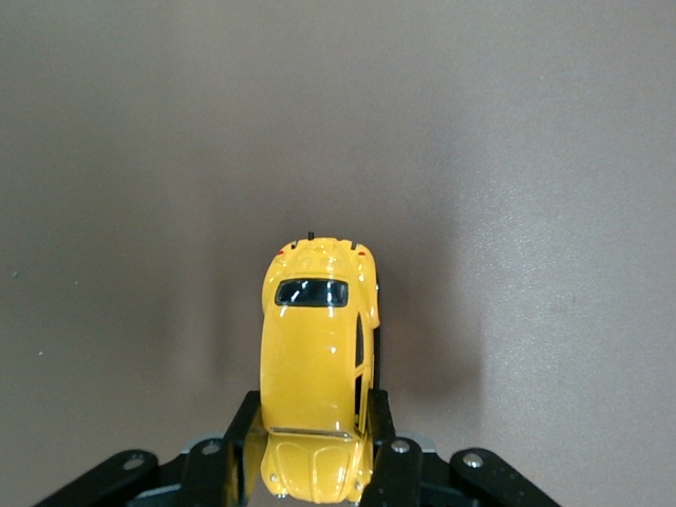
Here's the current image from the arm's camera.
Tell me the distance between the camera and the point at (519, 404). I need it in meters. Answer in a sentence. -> The image puts the point at (519, 404) at a depth of 0.158 metres.
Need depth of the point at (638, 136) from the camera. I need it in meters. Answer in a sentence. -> From the viewpoint of this photo, the point at (638, 136) is 0.149 metres away.
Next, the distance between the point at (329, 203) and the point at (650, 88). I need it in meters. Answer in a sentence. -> The straight-line distance between the point at (329, 203) and the point at (650, 88) is 0.126 metres.
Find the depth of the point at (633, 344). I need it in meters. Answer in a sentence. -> Along the camera's viewing axis, the point at (633, 344) is 0.150 metres out.
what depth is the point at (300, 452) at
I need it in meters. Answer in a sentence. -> The distance between the camera and the point at (300, 452) comes out to 0.141 metres.
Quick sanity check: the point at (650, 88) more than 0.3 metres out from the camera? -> no
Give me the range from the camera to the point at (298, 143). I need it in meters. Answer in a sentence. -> The distance from the camera to the point at (298, 143) is 0.174 metres.
